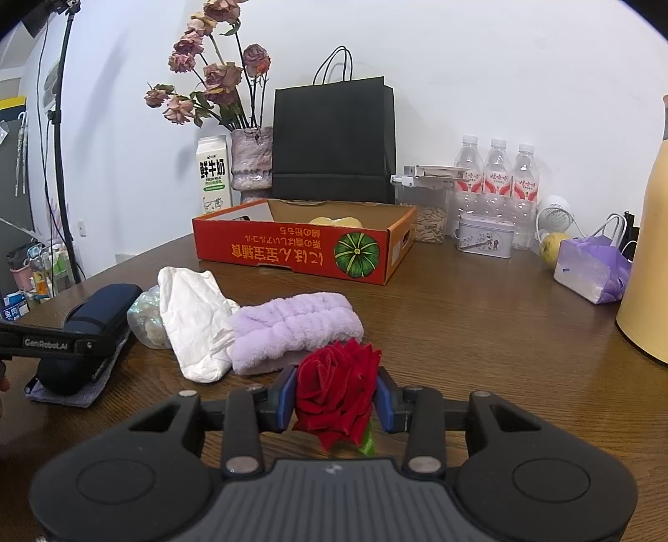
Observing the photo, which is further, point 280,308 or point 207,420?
point 280,308

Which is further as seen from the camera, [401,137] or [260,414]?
[401,137]

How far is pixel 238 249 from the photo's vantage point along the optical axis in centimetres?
44.3

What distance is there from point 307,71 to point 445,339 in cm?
69.4

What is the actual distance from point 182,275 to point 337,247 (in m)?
0.19

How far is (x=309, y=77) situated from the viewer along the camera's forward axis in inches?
23.85

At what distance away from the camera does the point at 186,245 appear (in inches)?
23.16

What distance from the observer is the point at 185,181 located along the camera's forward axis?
0.85 metres

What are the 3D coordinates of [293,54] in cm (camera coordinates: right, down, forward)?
(-10.3, -61.2, 58.7)

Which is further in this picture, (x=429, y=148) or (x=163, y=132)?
(x=163, y=132)

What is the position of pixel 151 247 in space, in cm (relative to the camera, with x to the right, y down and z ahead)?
(-70.7, -20.3, 103.3)

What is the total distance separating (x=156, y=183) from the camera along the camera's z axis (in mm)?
901

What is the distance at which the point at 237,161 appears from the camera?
625 millimetres

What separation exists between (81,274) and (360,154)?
1690 millimetres

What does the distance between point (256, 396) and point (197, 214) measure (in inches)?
37.04

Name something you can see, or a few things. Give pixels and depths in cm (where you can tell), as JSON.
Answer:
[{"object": "lilac towel", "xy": [292, 329], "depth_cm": 21.6}, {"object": "box", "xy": [301, 246], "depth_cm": 40.0}, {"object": "yellow jug", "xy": [646, 259]}, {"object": "case", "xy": [96, 316], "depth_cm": 22.2}]

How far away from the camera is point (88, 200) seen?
1101 mm

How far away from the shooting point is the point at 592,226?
50.3 cm
